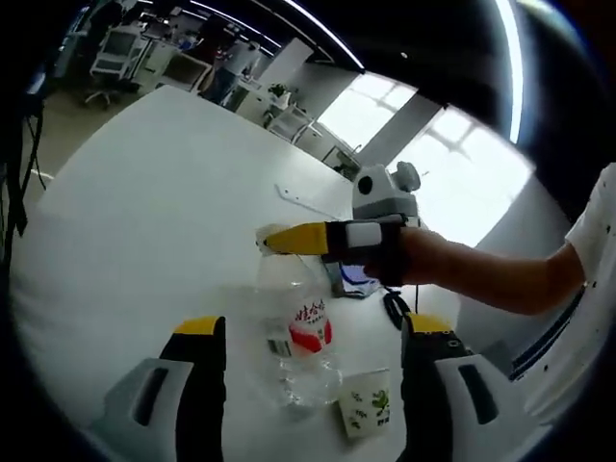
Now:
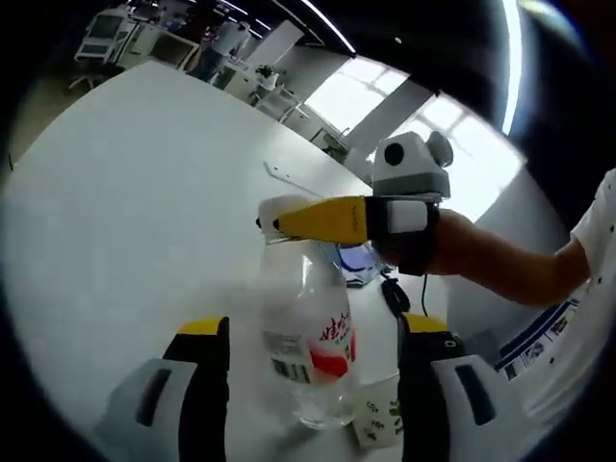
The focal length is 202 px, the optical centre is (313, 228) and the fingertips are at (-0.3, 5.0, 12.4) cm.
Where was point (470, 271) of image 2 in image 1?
[447, 282]
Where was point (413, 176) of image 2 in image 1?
[379, 202]
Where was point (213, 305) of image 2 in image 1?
[220, 303]
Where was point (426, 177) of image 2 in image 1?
[389, 202]
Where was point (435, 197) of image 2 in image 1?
[396, 218]
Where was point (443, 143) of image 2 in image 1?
[408, 173]
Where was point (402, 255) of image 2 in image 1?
[380, 269]
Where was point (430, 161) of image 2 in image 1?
[395, 188]
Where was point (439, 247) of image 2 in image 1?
[411, 261]
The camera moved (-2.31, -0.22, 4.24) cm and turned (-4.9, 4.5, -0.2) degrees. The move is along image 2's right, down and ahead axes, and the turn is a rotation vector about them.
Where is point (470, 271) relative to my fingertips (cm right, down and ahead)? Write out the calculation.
In image 1: (447, 282)
Lens distortion: too large to triangulate
Depth ≈ 18.0 cm
Right of the camera ≈ 18.2 cm
Down from the camera ≈ 5.0 cm
From the fingertips = (right, down, depth) − fingertips = (18.2, 5.0, 18.0) − (-0.3, 5.0, 12.4) = (18.5, 0.0, 5.6) cm
Between the fingers? no
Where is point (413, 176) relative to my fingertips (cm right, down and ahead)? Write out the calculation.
In image 1: (379, 202)
Lens distortion: too large to triangulate
Depth ≈ 16.3 cm
Right of the camera ≈ 9.0 cm
Down from the camera ≈ -4.7 cm
From the fingertips = (right, down, depth) − fingertips = (9.0, -4.7, 16.3) − (-0.3, 5.0, 12.4) = (9.3, -9.7, 3.9) cm
Between the fingers? no
